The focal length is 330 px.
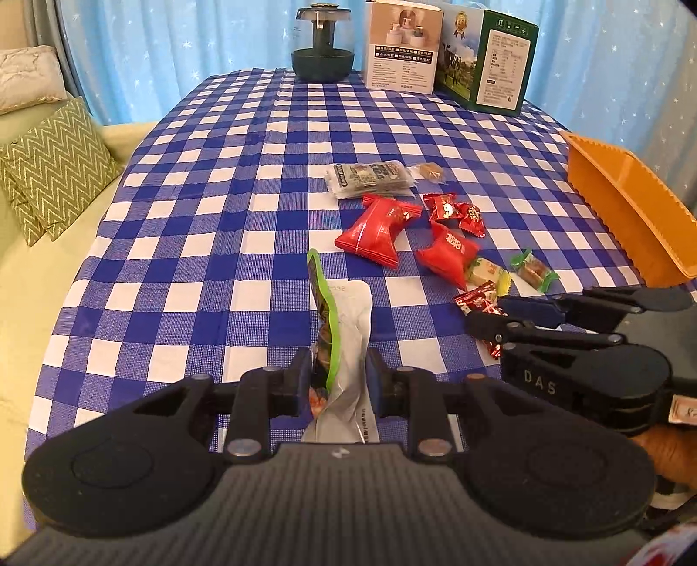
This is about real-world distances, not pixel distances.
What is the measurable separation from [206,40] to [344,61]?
55.6 cm

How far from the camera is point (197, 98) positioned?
0.506m

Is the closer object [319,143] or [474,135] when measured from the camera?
[319,143]

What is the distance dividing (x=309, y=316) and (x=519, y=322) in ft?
0.443

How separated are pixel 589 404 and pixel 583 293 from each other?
11.2cm

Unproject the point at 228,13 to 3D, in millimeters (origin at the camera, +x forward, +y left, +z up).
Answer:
(672, 322, 759)

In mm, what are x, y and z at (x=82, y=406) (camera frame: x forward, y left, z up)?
(156, 175, -89)

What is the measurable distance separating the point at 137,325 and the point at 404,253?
0.215 metres

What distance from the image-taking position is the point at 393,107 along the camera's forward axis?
18.76 inches

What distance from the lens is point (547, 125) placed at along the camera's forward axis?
52.0cm

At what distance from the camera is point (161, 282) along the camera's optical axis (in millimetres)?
229

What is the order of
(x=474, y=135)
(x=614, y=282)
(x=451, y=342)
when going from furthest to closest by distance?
(x=474, y=135) → (x=614, y=282) → (x=451, y=342)

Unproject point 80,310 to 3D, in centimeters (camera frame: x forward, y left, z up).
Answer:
(20.3, 21.1, -2.9)

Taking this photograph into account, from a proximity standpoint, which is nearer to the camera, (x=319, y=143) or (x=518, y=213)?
(x=518, y=213)

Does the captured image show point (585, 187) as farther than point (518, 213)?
Yes

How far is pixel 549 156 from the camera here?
0.417 meters

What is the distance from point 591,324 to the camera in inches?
6.11

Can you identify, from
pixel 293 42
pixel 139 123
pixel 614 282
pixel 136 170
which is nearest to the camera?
pixel 614 282

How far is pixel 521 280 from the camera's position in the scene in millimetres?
248

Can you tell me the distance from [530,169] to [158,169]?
0.489 meters

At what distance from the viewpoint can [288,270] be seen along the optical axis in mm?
244

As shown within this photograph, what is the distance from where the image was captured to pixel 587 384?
91 millimetres

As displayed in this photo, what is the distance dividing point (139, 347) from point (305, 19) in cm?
60.7
